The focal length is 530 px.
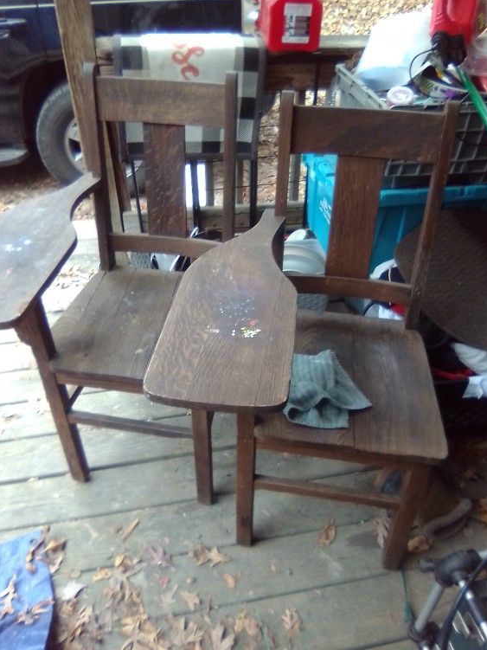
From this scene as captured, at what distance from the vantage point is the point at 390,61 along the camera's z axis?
156 cm

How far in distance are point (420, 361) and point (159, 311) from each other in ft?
2.30

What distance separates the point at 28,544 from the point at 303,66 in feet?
5.76

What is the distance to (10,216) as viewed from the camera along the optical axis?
124cm

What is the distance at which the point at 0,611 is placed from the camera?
1.30 metres

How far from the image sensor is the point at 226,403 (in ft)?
2.79

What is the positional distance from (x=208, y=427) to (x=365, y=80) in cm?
116

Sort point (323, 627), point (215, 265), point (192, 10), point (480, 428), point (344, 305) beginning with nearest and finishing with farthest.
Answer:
point (215, 265) < point (323, 627) < point (480, 428) < point (344, 305) < point (192, 10)

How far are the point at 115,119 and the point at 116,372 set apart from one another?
0.65m

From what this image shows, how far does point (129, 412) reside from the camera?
71.1 inches

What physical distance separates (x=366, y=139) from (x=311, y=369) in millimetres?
548

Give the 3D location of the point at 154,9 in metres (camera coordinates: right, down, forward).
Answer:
(-0.41, -1.47, 2.43)

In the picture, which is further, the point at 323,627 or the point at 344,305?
the point at 344,305

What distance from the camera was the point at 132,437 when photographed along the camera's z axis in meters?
1.73

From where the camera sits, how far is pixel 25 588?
4.46 feet

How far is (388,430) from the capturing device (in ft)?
3.75

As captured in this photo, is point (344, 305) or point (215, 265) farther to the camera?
point (344, 305)

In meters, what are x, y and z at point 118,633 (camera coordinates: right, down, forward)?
(-0.30, 0.75, 1.29)

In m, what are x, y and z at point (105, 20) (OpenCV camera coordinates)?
(-0.65, -1.44, 2.46)

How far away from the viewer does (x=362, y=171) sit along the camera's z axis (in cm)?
125

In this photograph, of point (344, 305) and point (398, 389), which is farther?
point (344, 305)

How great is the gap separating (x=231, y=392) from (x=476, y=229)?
3.91 feet

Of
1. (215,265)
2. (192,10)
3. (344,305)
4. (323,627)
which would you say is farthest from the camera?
(192,10)
